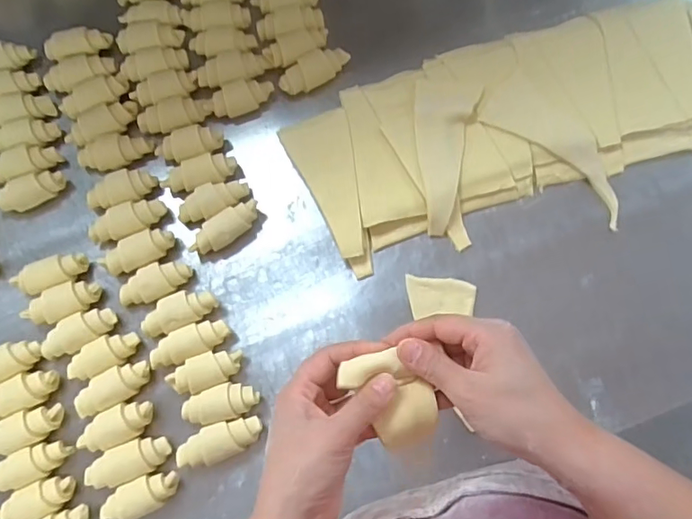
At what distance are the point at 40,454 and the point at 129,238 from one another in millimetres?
230

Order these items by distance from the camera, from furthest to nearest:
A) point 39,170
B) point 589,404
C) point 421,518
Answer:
1. point 39,170
2. point 589,404
3. point 421,518

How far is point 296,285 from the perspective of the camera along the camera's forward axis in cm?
56.6

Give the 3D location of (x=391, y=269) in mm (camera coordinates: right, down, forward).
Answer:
(49, 11, 566)

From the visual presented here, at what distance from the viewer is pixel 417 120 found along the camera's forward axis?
1.875 feet

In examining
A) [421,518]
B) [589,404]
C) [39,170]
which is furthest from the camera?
[39,170]

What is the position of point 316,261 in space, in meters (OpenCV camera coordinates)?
(-0.032, 0.002, 0.569)

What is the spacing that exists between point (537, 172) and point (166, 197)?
1.356 ft

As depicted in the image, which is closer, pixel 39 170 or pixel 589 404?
pixel 589 404

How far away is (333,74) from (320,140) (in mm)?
89

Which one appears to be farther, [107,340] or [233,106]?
[233,106]

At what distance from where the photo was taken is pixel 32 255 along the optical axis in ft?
1.901

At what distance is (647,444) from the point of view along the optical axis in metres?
1.229

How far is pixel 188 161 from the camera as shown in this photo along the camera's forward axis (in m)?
0.577

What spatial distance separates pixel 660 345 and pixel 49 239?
26.28 inches

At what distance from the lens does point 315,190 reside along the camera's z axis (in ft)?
1.887

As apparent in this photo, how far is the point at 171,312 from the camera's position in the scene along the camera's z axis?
533 millimetres

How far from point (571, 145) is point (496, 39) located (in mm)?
156

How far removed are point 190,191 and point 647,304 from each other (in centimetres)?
50.3

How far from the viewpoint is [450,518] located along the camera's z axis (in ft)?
1.140

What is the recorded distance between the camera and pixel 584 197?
573mm

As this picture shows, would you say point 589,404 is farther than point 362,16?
No

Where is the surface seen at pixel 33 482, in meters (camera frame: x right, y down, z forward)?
(-0.304, 0.218, 0.511)
